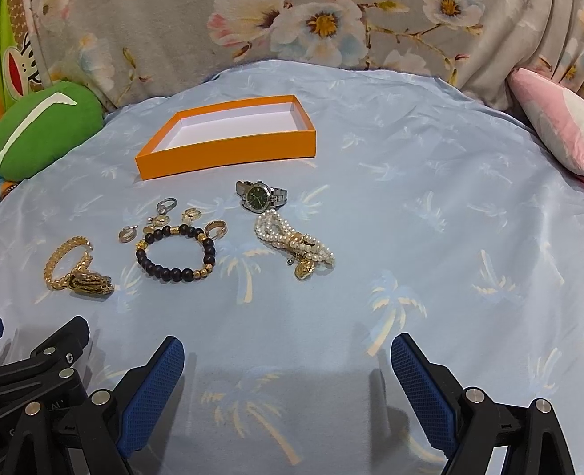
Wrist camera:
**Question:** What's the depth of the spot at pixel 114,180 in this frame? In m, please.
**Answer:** around 0.305m

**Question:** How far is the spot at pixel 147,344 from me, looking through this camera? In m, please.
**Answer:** around 0.133m

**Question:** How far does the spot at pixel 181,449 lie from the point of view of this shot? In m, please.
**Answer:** around 0.089m

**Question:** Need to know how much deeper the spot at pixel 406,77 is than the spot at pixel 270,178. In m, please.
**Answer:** around 0.292m

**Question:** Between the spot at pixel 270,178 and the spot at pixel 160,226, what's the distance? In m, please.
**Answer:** around 0.113m

